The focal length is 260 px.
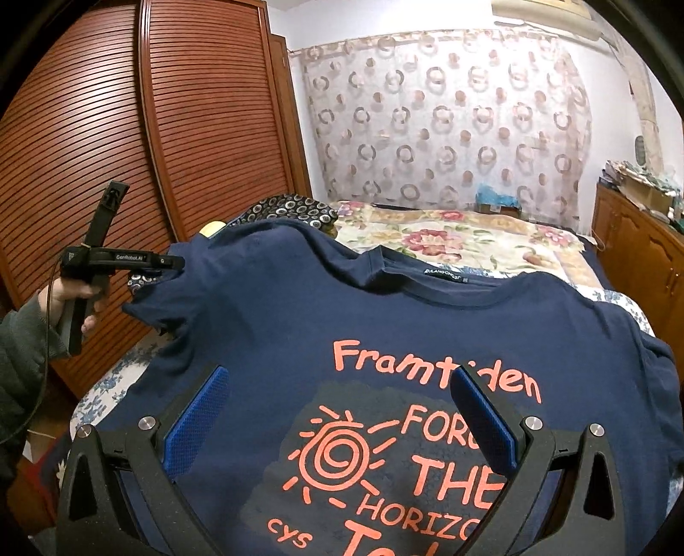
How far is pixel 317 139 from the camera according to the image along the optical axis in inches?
78.06

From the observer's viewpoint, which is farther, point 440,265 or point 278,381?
point 440,265

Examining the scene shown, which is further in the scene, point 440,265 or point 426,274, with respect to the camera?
point 440,265

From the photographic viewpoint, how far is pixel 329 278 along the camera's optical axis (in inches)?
13.17

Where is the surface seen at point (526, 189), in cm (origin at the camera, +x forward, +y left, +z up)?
(142.1, -130.8, 72.1)

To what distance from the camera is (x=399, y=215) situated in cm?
130.1

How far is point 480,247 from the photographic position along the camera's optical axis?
3.049 ft

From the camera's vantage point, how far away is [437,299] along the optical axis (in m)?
0.272

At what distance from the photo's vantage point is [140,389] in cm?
21.5

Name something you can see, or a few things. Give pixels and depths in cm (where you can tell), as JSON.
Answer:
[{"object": "floral bedspread", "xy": [449, 243], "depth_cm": 99.0}, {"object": "curtain", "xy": [449, 107], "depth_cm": 140.1}, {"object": "navy T-shirt", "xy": [324, 316], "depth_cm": 28.1}, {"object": "slatted wooden wardrobe", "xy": [192, 128], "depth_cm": 72.5}, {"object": "cluttered wooden cabinet", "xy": [641, 240]}]

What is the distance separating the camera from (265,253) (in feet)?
1.047

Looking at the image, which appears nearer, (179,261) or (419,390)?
(419,390)

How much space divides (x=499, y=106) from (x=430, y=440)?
201.1 cm

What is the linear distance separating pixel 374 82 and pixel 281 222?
1.893 meters

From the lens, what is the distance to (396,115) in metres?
1.603

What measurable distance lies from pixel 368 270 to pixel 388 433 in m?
0.201

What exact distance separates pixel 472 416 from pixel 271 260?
0.285 meters

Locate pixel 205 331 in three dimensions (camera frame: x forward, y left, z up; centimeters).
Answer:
(25.8, 14.6, -4.3)
